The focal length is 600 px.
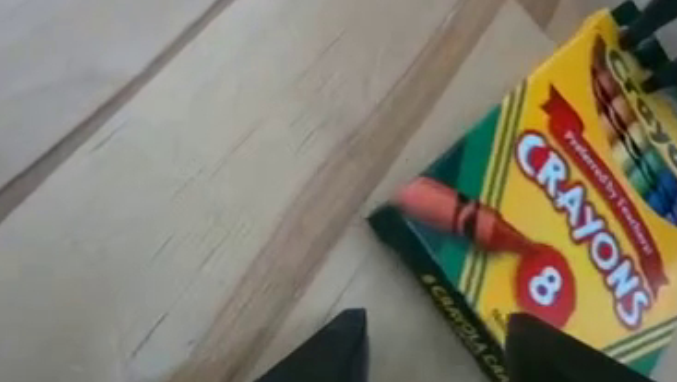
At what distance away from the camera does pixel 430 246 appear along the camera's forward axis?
0.372 ft

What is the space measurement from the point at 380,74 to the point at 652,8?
83 millimetres

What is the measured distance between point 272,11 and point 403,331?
0.222 feet

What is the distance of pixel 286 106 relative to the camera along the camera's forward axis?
0.382ft

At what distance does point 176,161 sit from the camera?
0.104 meters

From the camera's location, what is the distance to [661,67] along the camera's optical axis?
0.158m

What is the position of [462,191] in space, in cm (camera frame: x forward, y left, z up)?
(12.1, -2.5, 0.0)

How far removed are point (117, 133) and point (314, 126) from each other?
1.42 inches

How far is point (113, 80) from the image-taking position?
103 millimetres

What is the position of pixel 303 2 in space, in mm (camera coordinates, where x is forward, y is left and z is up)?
(124, 7, 38)

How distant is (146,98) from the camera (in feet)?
0.343

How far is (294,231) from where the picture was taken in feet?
0.364

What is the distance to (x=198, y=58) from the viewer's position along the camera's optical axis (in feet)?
0.363

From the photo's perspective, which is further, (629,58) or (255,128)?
(629,58)

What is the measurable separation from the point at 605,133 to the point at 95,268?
119mm

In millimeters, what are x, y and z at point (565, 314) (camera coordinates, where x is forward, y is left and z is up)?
(121, -48, -26)

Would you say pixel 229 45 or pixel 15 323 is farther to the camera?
pixel 229 45

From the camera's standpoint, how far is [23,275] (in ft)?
0.294

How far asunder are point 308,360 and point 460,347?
49mm

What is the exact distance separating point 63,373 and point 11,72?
0.046m

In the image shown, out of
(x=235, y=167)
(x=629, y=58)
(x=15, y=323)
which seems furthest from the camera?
(x=629, y=58)

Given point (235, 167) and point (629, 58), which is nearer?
point (235, 167)

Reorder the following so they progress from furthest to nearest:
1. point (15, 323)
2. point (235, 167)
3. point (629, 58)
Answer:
point (629, 58)
point (235, 167)
point (15, 323)
